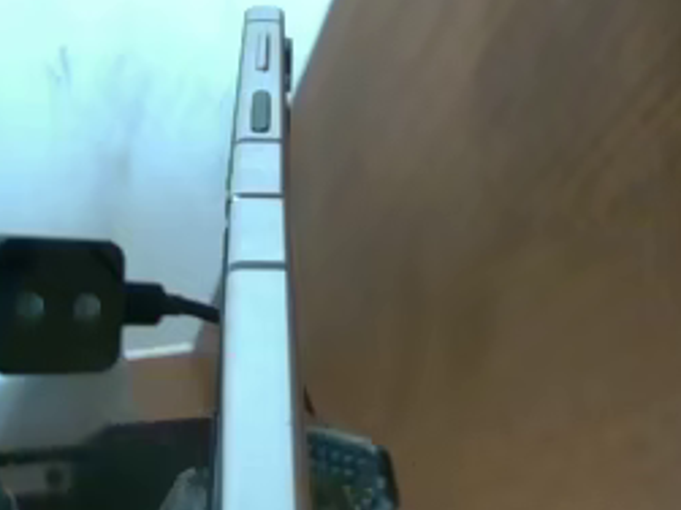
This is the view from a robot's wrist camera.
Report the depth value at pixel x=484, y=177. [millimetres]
Maybe 426 mm.
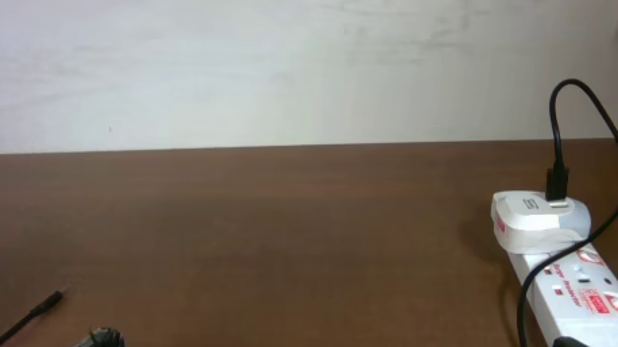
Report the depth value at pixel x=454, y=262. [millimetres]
Maybe 377 mm.
